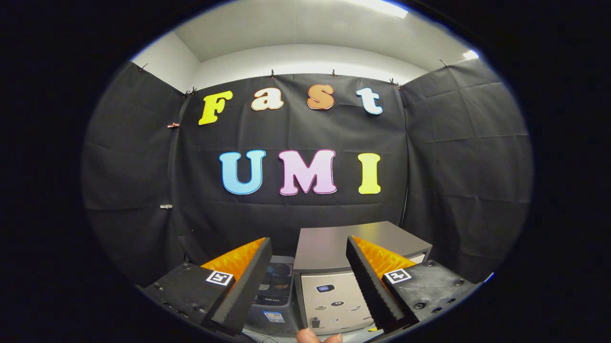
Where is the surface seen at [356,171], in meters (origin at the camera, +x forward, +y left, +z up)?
(0.990, -0.304, 0.049)

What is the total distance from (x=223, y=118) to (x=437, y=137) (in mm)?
1489

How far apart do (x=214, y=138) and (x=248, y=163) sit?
364mm

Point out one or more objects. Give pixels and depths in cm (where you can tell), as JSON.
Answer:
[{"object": "booth wall", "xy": [305, 205], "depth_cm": 96.7}, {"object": "grey box", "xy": [277, 286], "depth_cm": 44.8}, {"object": "washer", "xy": [329, 295]}]

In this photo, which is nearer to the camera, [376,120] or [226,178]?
[226,178]

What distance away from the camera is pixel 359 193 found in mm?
986

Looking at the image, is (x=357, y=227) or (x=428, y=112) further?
(x=428, y=112)

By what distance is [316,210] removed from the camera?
0.968m

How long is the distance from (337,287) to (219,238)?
95.4 centimetres

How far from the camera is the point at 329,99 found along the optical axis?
1.001 metres

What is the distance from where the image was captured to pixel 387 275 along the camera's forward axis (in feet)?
0.217

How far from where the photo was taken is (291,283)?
1.573 feet

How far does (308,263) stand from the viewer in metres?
0.331

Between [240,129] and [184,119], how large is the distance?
25.05 inches

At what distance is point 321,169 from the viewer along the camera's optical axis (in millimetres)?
983

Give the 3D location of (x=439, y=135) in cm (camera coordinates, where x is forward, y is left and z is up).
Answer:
(69.2, -82.2, 31.4)

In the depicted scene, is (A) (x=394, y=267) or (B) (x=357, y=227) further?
(B) (x=357, y=227)

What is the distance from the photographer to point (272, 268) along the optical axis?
0.561m
